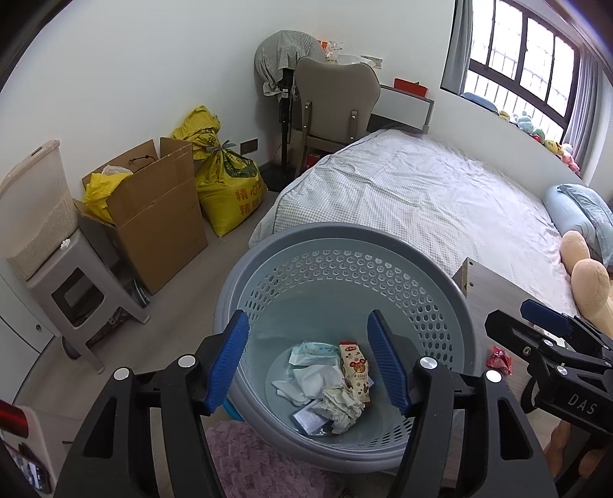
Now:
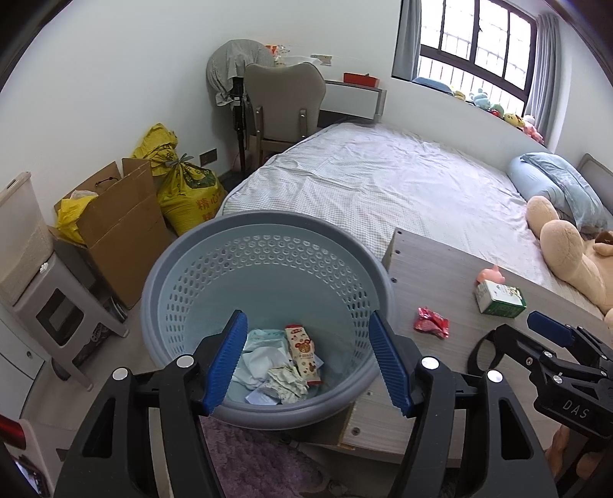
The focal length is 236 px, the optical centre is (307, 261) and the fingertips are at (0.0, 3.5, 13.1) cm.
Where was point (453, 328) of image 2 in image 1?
[514, 365]
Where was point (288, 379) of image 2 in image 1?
[347, 402]
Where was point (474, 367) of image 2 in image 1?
[527, 403]
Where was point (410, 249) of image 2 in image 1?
[481, 283]
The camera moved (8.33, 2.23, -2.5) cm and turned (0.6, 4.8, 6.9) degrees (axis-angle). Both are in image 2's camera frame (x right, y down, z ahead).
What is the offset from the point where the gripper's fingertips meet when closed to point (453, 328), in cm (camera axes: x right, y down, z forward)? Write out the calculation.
Same point in image 1: (514, 365)
Lens distortion: too large to triangulate
Depth by eye: about 23.2 cm
Right of the camera: about 17.1 cm
Down from the camera: about 7.9 cm
From the fingertips = (right, down, depth) - fingertips = (17.1, 7.9, 23.2) - (0.0, 3.5, 13.1) = (17.1, 4.4, 10.1) cm
Between the fingers? no
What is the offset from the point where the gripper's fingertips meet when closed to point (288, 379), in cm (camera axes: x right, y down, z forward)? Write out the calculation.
Same point in image 1: (347, 402)
Lens distortion: too large to triangulate
Depth by eye: about 31.6 cm
Right of the camera: about -2.8 cm
Down from the camera: about 17.3 cm
From the fingertips = (right, down, depth) - fingertips = (-2.8, 17.3, 31.6) - (0.0, 3.5, 13.1) = (-2.8, 13.8, 18.5) cm
Between the fingers? no
